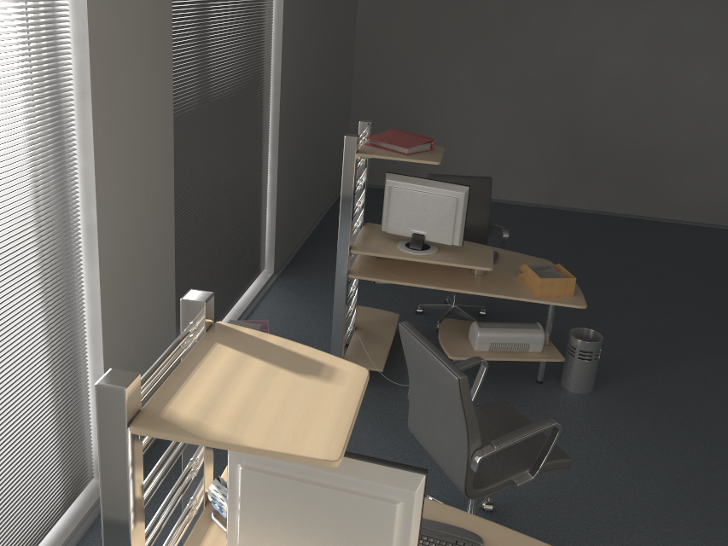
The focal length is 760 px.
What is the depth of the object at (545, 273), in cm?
453.2
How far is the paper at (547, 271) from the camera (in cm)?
453.9
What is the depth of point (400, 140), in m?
4.430
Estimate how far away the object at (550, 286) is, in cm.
455.1
